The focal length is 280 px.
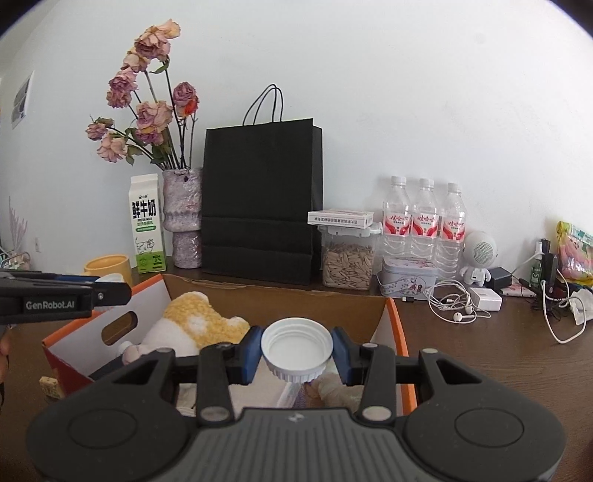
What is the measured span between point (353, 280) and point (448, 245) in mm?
224

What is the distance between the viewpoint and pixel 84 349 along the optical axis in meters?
0.227

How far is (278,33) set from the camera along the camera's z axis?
0.509m

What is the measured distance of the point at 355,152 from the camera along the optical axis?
1.853 ft

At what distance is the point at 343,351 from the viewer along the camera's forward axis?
109mm

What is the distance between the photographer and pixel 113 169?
2.467ft

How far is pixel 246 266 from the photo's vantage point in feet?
1.908

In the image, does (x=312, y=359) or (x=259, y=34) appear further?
(x=259, y=34)

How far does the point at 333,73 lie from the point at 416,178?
0.311 metres

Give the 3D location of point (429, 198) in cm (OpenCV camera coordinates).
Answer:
(27.9, -14.6, 52.2)

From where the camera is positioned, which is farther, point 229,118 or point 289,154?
point 229,118

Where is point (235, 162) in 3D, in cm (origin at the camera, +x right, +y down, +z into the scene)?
(-12.9, -21.9, 53.5)

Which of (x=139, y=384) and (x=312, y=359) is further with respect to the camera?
(x=312, y=359)

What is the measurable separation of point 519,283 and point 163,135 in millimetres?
883

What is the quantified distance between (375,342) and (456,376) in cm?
25.2

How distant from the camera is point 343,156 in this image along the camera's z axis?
1.881ft

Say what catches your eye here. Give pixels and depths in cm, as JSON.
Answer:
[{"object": "yellow-and-white plush toy", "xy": [193, 326], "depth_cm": 24.0}]

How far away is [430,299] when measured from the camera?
47.0 centimetres
